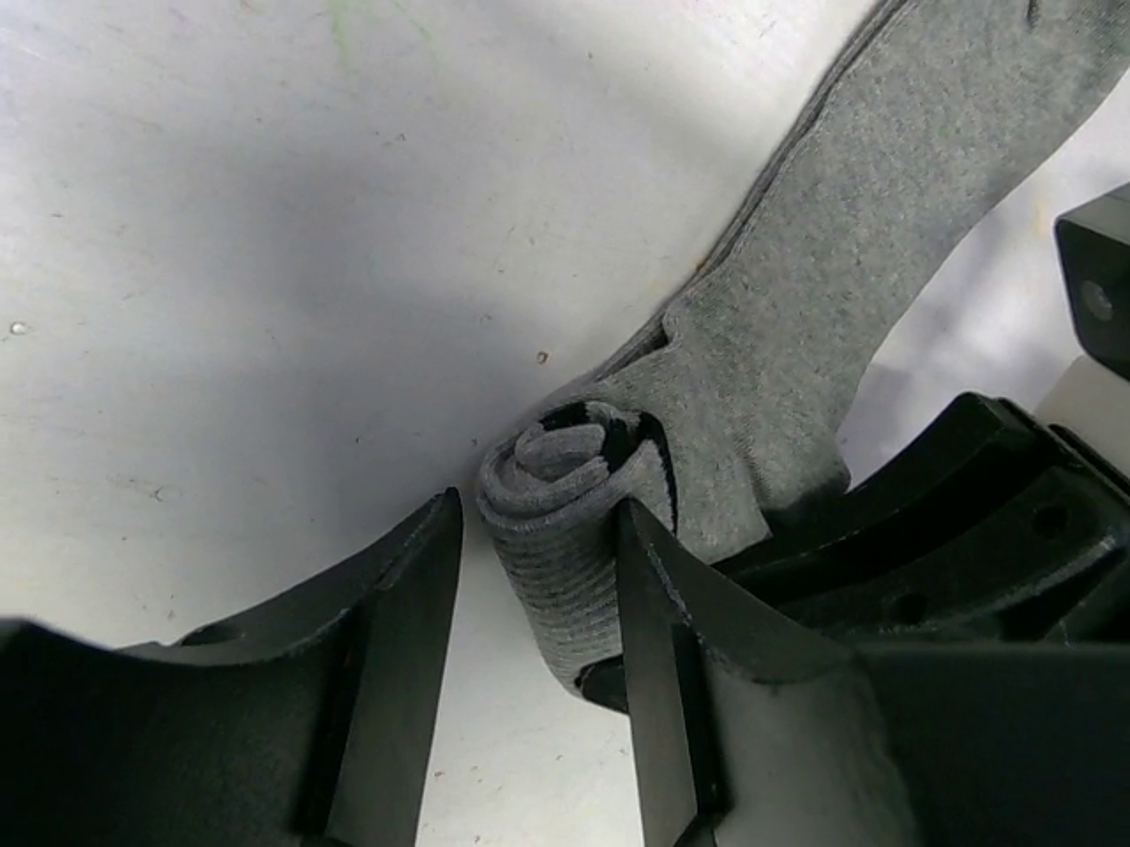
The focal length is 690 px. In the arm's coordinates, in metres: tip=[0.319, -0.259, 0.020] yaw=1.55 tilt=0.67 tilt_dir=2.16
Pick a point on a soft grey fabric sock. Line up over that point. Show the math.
Soft grey fabric sock: at (708, 422)
Where the gripper would land: (534, 510)
Gap right in the image ≈ 0.054 m
Gap up in the image ≈ 0.003 m
Image right, in the arm's axes = (cos(yaw), sin(yaw)) = (cos(1.55), sin(1.55)) = (0.021, 1.000)
Image up, in the arm's axes = (-sin(yaw), cos(yaw)) = (-1.000, 0.021)
Move = gap right × image right + gap up × image up = 0.054 × (0.021, 1.000) + 0.003 × (-1.000, 0.021) = (-0.002, 0.054) m
Goal = tip + move = (0.319, -0.259) + (-0.002, 0.054) = (0.317, -0.205) m
Length of the move = √((-0.002)² + 0.054²) = 0.054 m
Lined up already (within 0.02 m)? 0.054 ≥ 0.02, so no
